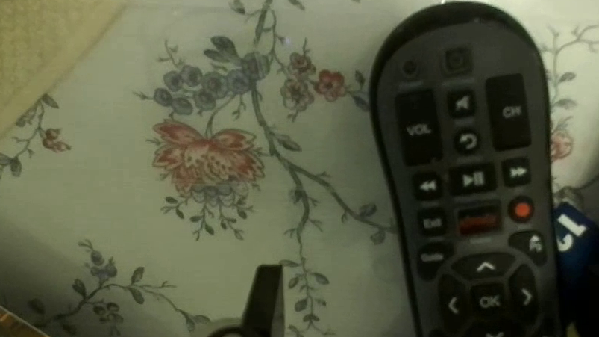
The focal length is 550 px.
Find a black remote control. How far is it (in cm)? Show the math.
Position in the image: (456, 88)
Edge pixels: (396, 210), (551, 197)
Size in the image = sqrt((551 - 396)^2 + (210 - 197)^2) = 156 px
True size: about 4.3 cm
Depth = focal length * true size / size in the image = 550 * 4.3 / 156 = 15.2 cm
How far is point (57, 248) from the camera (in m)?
0.205
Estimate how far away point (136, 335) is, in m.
0.215
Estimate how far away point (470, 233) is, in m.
0.159
